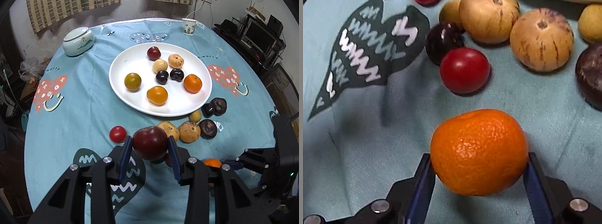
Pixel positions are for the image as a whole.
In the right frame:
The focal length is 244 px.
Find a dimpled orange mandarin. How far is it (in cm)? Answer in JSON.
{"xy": [479, 151], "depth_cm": 9.7}
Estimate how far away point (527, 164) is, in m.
0.109
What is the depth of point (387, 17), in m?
0.230
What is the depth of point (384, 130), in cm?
17.5
